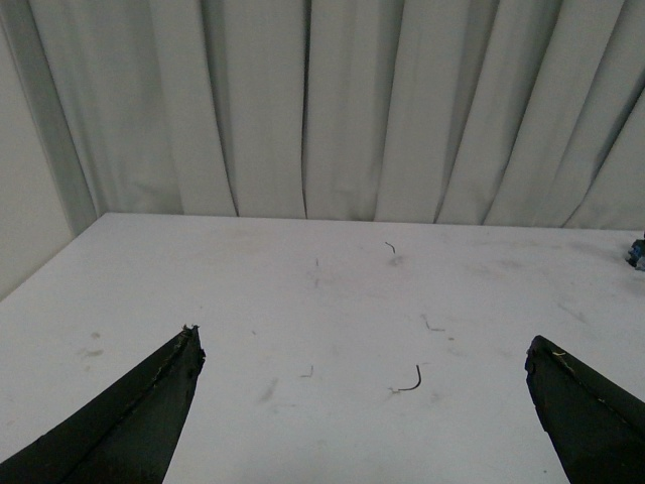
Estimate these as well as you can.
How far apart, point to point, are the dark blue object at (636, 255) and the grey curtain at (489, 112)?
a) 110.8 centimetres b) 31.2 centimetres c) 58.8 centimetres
b
